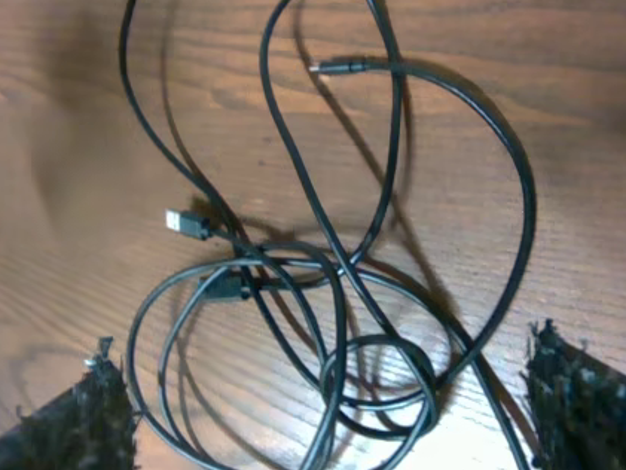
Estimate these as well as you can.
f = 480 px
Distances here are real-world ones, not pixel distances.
Query: Please compute the straight-line distance between the spot at (x=418, y=281) and the spot at (x=614, y=256). No need to be exact.
Result: 8 cm
Query: Does the spot at (x=116, y=332) sit beyond the 10 cm mark from the camera? (Y/N)
Result: Y
Query: From this vantage point, how far off is the spot at (x=418, y=281)? No need to be exact.
Result: 23 cm
